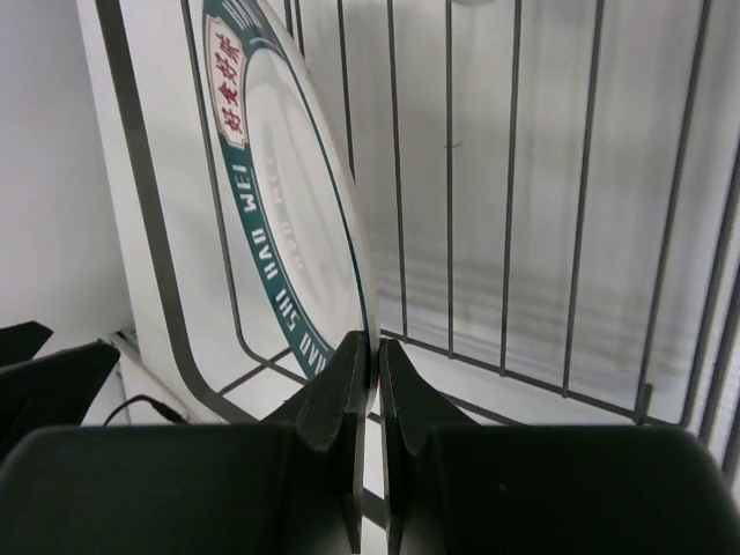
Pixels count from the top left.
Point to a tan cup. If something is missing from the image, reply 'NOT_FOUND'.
NOT_FOUND

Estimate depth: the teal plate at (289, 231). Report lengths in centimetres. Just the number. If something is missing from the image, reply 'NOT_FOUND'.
18.8

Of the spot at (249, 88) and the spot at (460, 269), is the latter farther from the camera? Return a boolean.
True

